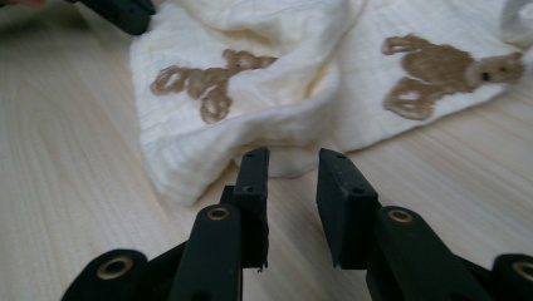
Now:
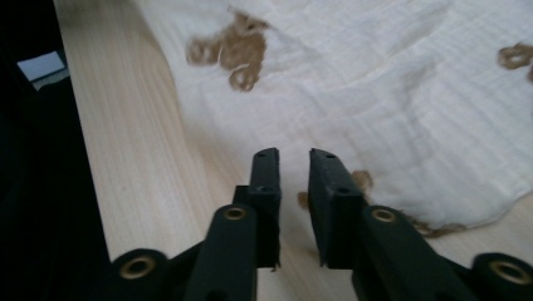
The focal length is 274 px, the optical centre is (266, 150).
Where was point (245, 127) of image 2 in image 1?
[147, 197]
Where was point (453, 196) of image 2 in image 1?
hidden
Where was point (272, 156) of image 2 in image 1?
on the gripper
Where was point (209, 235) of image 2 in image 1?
on the gripper
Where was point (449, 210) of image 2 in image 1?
hidden
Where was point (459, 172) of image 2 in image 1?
hidden
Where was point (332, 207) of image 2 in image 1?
on the gripper
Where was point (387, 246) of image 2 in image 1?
on the gripper
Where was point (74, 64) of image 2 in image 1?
out of view
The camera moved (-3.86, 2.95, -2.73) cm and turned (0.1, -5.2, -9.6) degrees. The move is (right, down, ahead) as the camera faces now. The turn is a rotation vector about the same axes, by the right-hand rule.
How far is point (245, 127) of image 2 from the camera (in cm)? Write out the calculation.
Match in image 1: (147, 197)
Lens distortion: small
Corrected for the turn = (147, 197) rotated by (-0.1, 5.2, 9.6) degrees = (169, 178)
Parallax in x = 169 - 245 = -76 px
Pixels from centre = 169 - 266 = -97 px
Depth = (focal length × move right - pixels from centre × move ahead) / parallax = (274 × (-3.86) - (-97) × (-2.73)) / (-76) = (-1057.64 - 264.81) / (-76) = -1322.45 / (-76) = 17.4 cm
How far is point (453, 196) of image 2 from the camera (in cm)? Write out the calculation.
Match in image 1: hidden, so can't triangulate
Estimated depth ≈ 13.1 cm
